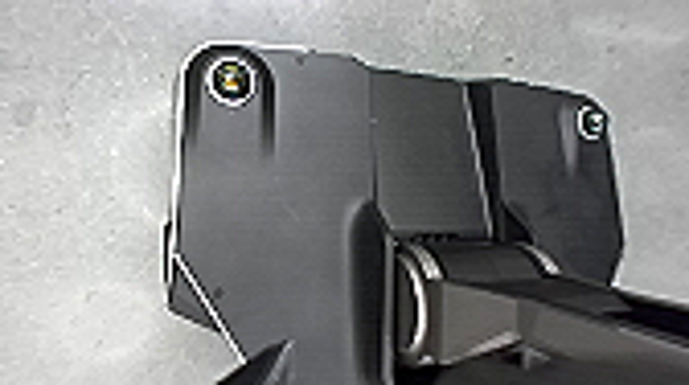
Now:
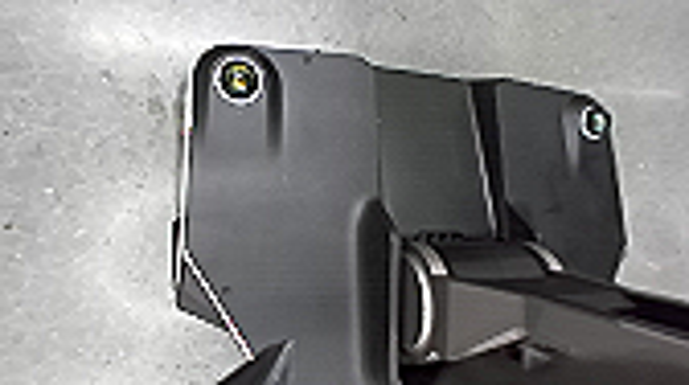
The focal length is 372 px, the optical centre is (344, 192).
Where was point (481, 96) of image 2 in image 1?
[477, 96]
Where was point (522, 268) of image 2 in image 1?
[518, 271]
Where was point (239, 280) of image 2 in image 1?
[232, 282]
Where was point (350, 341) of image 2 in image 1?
[345, 345]
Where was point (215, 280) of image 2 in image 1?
[207, 284]
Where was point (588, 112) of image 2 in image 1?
[585, 112]
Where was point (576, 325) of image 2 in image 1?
[571, 330]
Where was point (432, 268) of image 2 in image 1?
[428, 272]
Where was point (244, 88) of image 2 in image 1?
[235, 88]
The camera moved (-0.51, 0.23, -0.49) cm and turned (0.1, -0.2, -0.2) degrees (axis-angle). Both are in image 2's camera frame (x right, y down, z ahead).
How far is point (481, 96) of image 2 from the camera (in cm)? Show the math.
Same point in image 1: (477, 96)
Lens distortion: small
With the camera's turn undone = (477, 96) rotated by (-0.1, 0.2, 0.2) degrees = (479, 97)
Shift in x = 479 - 481 = -2 px, too small to triangulate
Estimated depth ≈ 57.8 cm
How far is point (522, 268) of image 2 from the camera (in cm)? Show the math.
Same point in image 1: (518, 271)
Lens distortion: small
With the camera's turn undone = (518, 271) rotated by (-0.1, 0.2, 0.2) degrees = (519, 272)
Shift in y = 272 - 268 = 4 px, too small to triangulate
Estimated depth ≈ 41.0 cm
